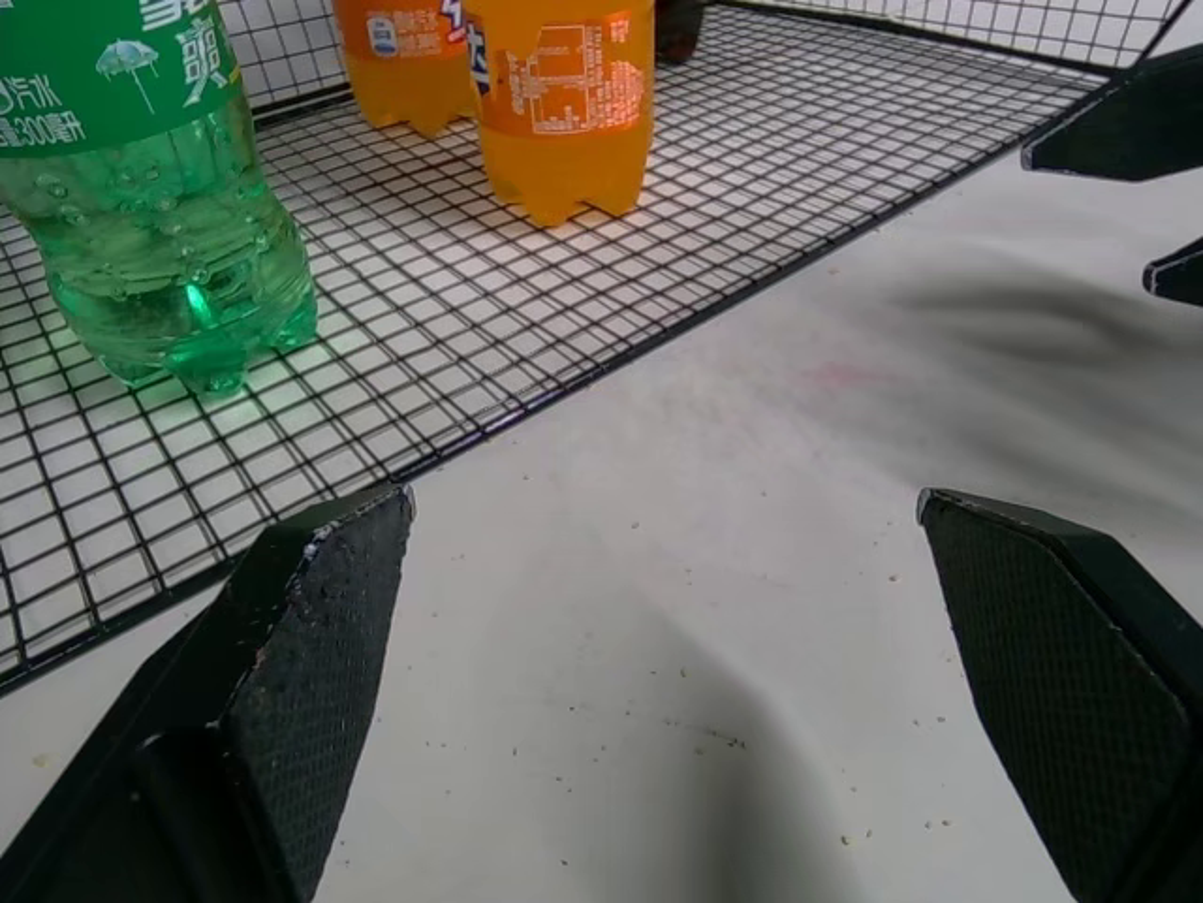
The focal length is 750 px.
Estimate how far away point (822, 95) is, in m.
0.347
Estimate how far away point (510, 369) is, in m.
0.200
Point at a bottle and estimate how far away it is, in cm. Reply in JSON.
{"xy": [561, 66], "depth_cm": 21.9}
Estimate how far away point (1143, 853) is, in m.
0.061
